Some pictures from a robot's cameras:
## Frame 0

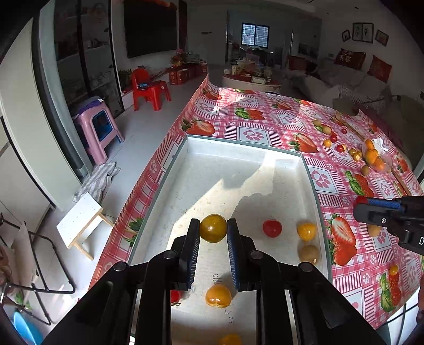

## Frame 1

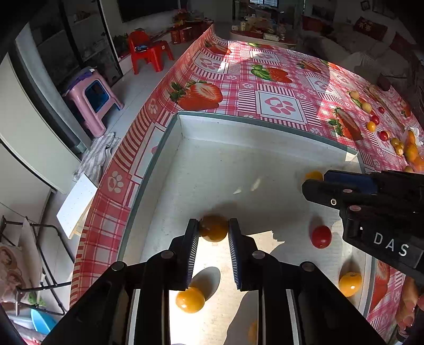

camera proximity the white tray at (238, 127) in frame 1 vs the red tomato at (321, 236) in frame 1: The red tomato
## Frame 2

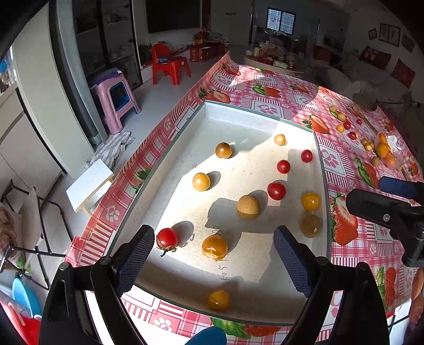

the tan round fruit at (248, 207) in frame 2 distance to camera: 16.2 cm
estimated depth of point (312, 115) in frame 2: 34.2 cm
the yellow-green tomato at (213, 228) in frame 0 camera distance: 10.9 cm
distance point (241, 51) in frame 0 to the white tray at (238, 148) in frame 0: 499.7 cm
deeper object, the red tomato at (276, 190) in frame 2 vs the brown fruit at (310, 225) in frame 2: The red tomato
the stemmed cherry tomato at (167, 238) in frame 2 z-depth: 14.4 cm
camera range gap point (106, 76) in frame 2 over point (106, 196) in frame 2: 70.8 cm
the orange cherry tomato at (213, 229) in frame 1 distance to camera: 11.4 cm
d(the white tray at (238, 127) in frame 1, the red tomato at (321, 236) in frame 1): 12.6 cm
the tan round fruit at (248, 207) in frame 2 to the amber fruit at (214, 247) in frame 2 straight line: 5.3 cm
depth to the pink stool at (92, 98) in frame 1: 84.5 cm
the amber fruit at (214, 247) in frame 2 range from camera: 13.8 cm
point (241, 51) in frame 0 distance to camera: 357.5 cm
